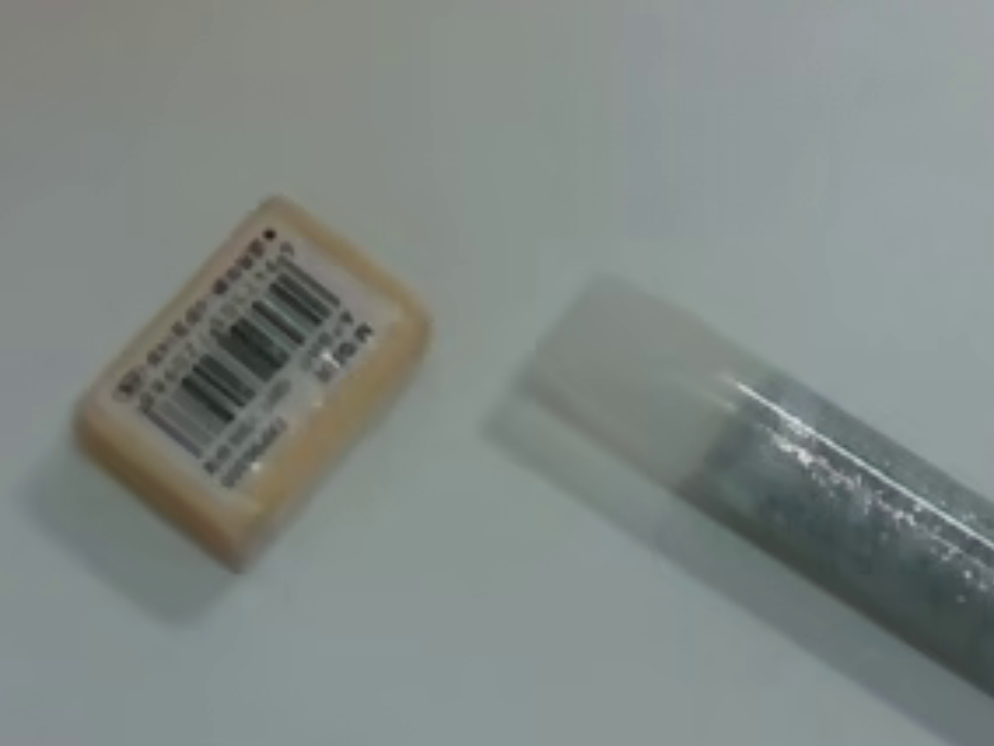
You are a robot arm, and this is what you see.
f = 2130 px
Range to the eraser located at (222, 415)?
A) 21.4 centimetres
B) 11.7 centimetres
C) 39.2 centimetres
A

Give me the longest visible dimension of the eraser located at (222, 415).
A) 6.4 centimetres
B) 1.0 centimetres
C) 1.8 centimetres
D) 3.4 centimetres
D

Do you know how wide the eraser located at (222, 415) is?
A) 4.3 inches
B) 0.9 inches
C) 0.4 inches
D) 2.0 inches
B

